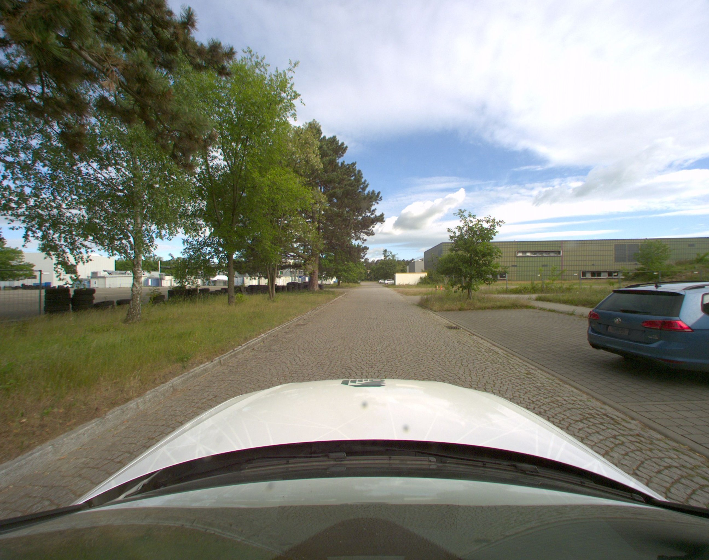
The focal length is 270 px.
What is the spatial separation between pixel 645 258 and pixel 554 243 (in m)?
17.6

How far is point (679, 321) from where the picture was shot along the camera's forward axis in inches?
150

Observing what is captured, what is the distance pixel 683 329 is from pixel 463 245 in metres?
11.0

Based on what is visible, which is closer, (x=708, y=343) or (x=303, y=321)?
(x=708, y=343)

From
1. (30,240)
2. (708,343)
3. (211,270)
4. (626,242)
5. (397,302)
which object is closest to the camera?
(708,343)

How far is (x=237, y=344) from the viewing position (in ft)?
20.6

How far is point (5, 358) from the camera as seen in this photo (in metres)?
4.03

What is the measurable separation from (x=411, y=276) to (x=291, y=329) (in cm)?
4490

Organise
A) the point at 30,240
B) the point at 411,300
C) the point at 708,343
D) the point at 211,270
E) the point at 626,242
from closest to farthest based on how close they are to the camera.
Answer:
the point at 708,343, the point at 30,240, the point at 211,270, the point at 411,300, the point at 626,242

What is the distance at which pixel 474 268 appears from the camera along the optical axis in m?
14.6

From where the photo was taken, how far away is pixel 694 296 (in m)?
3.94

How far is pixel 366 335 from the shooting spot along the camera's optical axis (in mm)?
7510

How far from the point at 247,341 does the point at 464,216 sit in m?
13.2

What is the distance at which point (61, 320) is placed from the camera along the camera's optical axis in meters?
7.31

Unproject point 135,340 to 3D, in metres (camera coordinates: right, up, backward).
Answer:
(-4.15, -1.13, -4.91)

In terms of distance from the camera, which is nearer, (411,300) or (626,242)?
(411,300)

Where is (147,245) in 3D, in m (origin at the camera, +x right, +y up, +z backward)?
(-6.22, 0.96, -7.77)

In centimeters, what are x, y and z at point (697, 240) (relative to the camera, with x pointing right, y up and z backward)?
(8020, 889, -6304)

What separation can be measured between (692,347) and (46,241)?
14400mm

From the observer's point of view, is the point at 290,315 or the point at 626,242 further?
the point at 626,242

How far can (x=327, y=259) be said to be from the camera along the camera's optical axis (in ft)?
171

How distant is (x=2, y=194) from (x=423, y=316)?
13333mm

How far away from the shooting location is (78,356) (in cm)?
419
